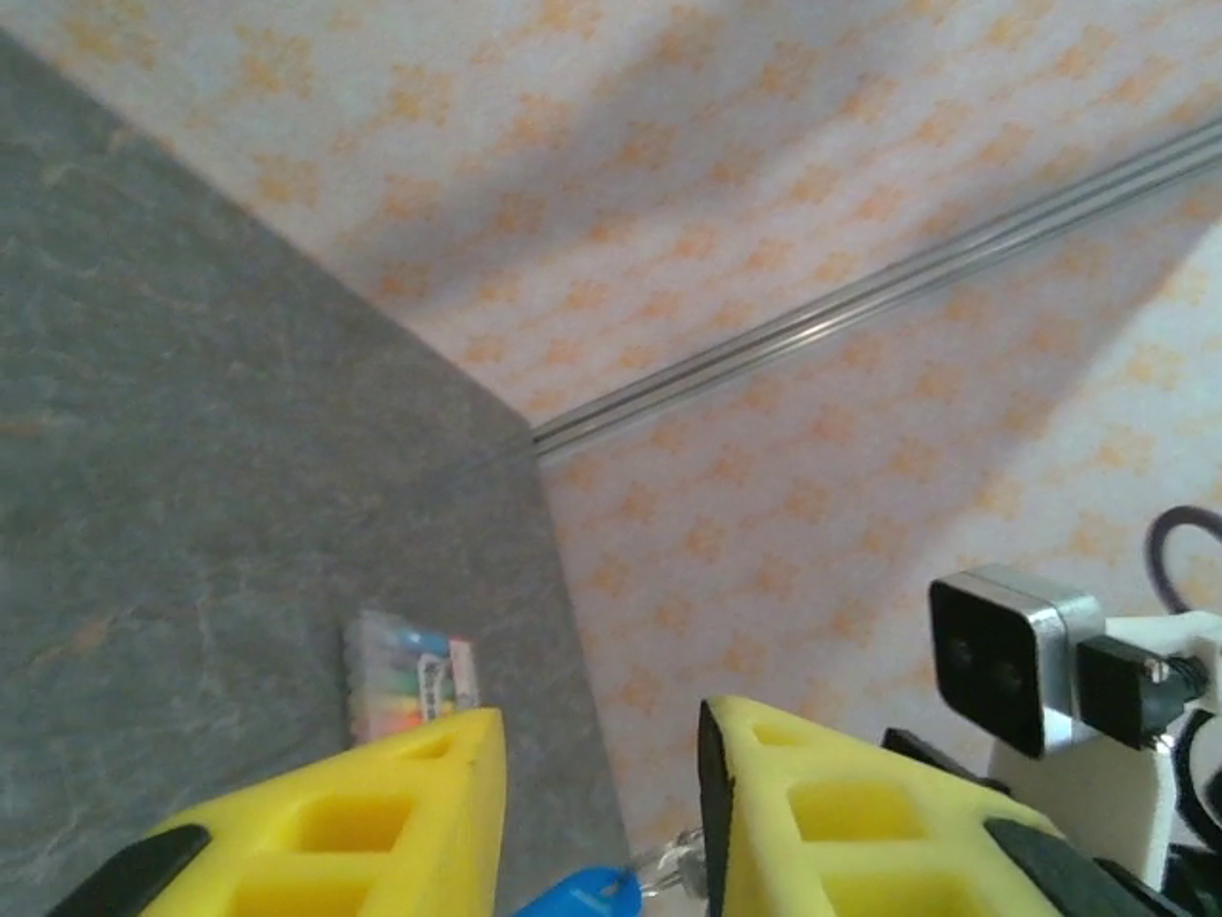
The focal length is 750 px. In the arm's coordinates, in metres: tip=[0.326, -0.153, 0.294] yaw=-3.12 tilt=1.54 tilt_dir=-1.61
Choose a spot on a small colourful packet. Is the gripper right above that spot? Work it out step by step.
Small colourful packet: at (409, 673)
Where the gripper would land: left of the image
Error right in the image ~ 0.201 m
Error up in the image ~ 0.297 m
Image right, in the arm's axes = (cos(yaw), sin(yaw)) = (cos(-3.12), sin(-3.12)) = (-1.000, -0.022)
Image up, in the arm's axes = (-sin(yaw), cos(yaw)) = (0.022, -1.000)
Move = error right * image right + error up * image up = 0.201 * (-1.000, -0.022) + 0.297 * (0.022, -1.000) = (-0.194, -0.301) m
Target = tip + move = (0.326, -0.153) + (-0.194, -0.301) = (0.132, -0.454) m
Length of the move = sqrt((-0.194)**2 + (-0.301)**2) = 0.358 m
Lined up (within 0.02 m)? 0.358 >= 0.02, so no
